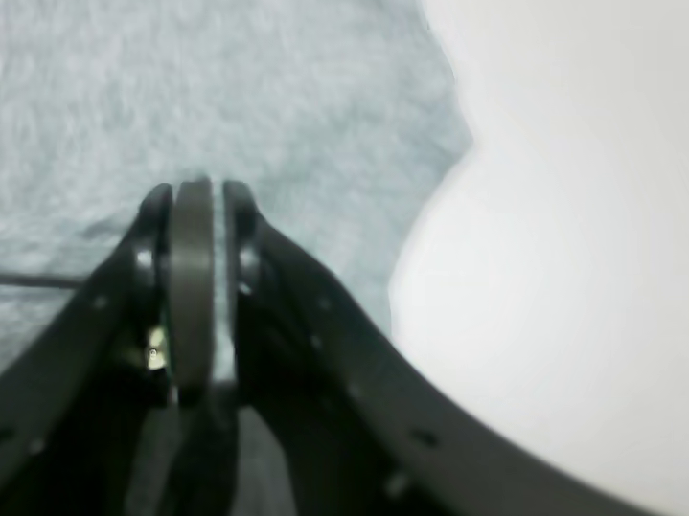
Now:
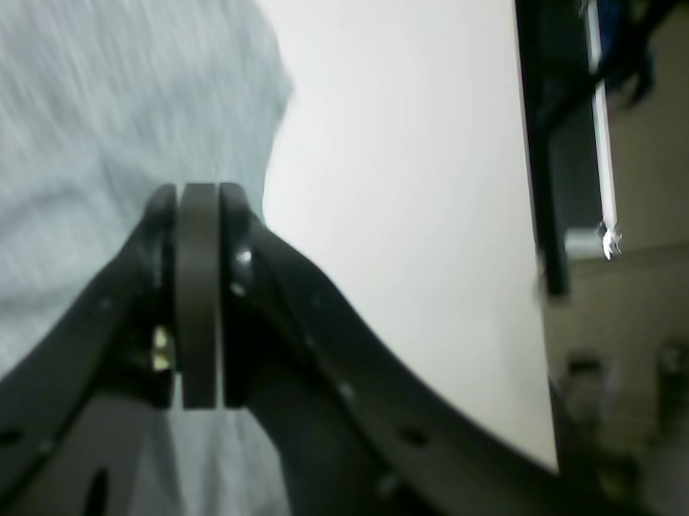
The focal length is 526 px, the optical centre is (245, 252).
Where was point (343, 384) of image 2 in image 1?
on the gripper
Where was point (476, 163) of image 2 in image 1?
out of view
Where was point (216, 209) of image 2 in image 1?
on the gripper
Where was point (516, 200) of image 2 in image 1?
out of view
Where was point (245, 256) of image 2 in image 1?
on the gripper
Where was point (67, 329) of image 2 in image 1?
on the gripper
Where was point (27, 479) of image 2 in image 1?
on the gripper
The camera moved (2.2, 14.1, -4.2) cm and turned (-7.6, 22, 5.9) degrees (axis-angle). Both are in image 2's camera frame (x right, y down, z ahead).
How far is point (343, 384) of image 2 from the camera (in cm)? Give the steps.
In image 1: it moves with the camera, so can't triangulate
Estimated depth ≈ 6.5 cm
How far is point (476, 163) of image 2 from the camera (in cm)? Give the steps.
In image 1: out of view, so can't triangulate
Estimated depth ≈ 29.9 cm
